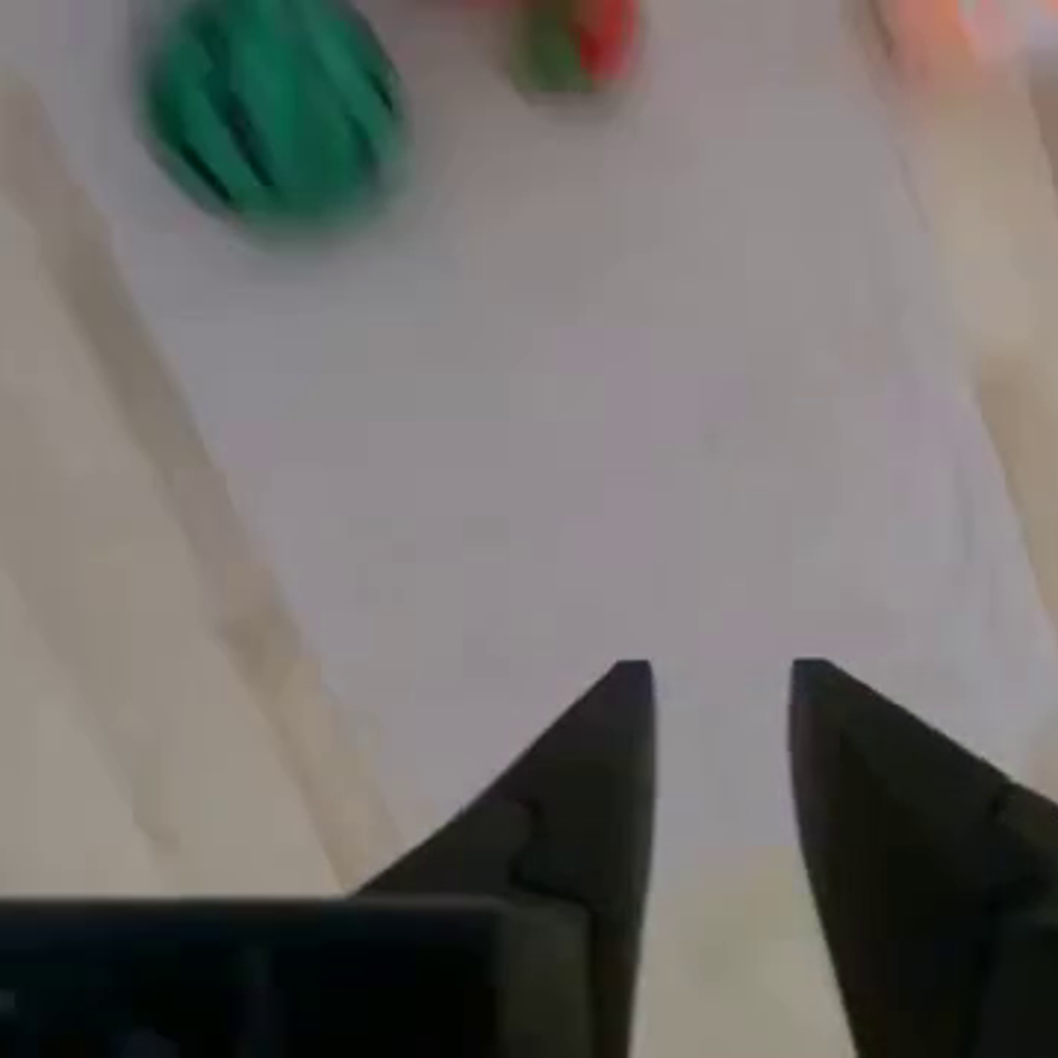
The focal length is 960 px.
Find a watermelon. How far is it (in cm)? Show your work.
Location: (275, 107)
Endpoints: (142, 117), (402, 117)
Apparent span = 402 - 142 = 260 px
Physical span ~ 5.8 cm
Distance from the camera = focal length * physical span / apparent span = 960 * 5.8 / 260 = 21.4 cm
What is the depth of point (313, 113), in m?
0.22
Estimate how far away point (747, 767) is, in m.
0.33
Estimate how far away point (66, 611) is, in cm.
27.7
